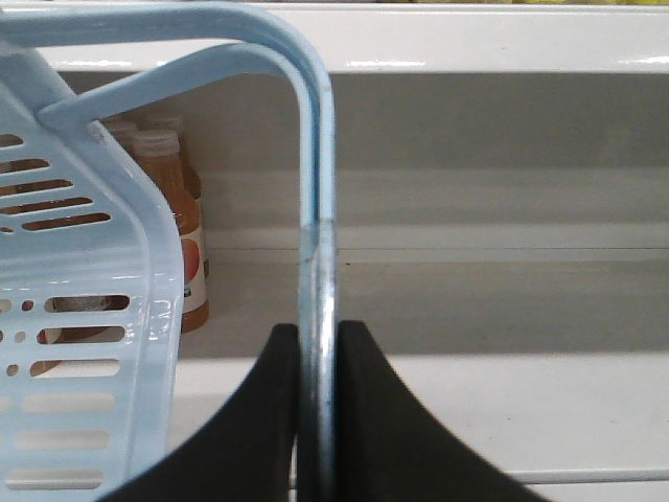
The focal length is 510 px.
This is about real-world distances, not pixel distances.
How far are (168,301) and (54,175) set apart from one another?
75 mm

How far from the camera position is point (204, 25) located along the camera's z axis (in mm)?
143

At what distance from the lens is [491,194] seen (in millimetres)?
610

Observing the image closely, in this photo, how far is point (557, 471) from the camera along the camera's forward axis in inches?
14.86

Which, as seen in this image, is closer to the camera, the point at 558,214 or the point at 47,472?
the point at 47,472

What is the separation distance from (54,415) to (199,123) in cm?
34.1

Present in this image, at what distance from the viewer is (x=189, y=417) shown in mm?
415

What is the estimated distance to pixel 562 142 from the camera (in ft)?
1.891

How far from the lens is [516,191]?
2.002 feet

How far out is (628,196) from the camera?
24.71 inches

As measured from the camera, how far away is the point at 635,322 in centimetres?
56.0

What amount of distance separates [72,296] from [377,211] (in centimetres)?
41.4

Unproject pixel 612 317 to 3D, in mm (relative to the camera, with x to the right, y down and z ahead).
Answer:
(314, 98, 569)

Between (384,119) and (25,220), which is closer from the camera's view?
(25,220)

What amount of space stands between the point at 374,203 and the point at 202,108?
0.728ft

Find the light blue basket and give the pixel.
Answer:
(73,344)

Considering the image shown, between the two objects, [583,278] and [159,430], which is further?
[583,278]

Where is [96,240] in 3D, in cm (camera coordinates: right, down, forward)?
(-10.7, 0.6, 24.1)
